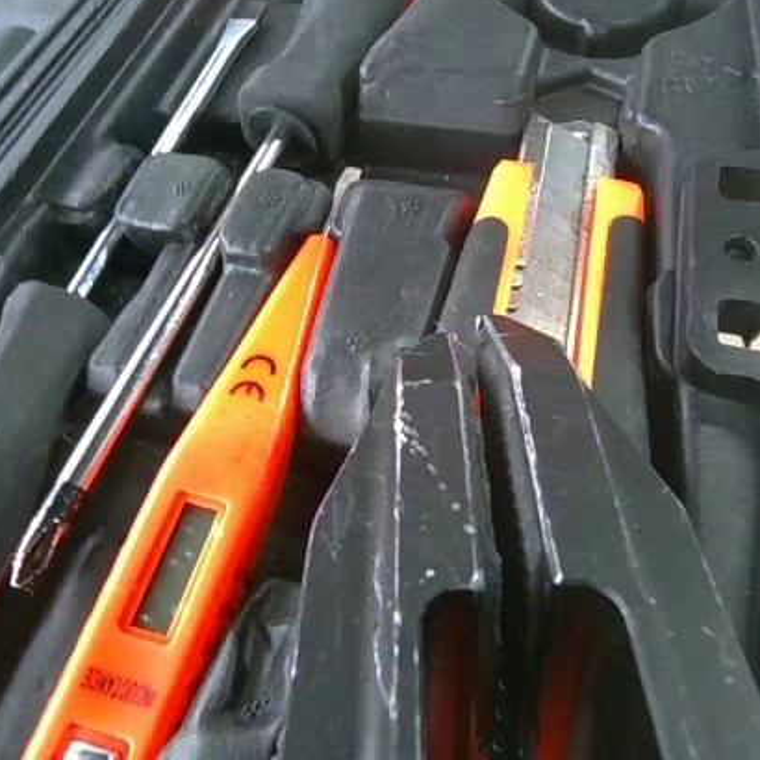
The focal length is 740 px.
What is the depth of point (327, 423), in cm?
11.2
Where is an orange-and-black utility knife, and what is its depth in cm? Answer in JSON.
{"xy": [562, 221], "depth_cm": 12.7}
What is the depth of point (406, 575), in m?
0.056
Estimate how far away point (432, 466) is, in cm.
6.5
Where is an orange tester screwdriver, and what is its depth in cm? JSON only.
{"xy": [210, 499], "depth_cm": 10.4}
